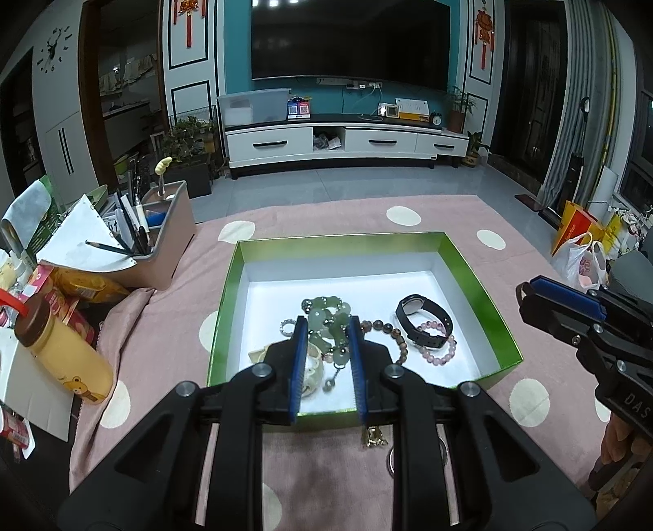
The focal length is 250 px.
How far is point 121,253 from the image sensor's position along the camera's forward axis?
0.256 m

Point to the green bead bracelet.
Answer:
(329,323)

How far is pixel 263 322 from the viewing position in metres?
0.290

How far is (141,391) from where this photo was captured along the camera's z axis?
0.200 meters

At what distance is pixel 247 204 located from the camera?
142.4 centimetres

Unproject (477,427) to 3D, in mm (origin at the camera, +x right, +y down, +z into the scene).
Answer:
(42, 47, 49)

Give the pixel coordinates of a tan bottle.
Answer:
(61, 351)

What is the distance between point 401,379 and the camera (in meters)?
0.074

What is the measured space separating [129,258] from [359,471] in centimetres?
37.7

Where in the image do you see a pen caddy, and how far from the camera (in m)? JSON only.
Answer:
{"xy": [163, 229], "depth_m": 0.314}

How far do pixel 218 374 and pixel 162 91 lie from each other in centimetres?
215.1

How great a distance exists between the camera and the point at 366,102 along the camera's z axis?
178.9 cm

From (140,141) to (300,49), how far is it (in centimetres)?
258.6

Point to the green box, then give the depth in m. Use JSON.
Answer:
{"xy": [467, 272], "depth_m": 0.268}

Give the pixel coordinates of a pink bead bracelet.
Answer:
(437, 359)

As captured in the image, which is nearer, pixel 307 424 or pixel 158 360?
pixel 307 424

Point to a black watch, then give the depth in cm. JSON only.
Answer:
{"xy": [425, 323], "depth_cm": 28.5}

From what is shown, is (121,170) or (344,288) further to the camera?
(121,170)

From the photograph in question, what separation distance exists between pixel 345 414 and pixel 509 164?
2.978 m

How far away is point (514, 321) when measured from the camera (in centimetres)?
28.5

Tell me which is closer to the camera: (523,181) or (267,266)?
(267,266)

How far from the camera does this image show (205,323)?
28.5 cm

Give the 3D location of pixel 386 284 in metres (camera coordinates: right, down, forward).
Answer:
(0.084, 0.035, 0.341)
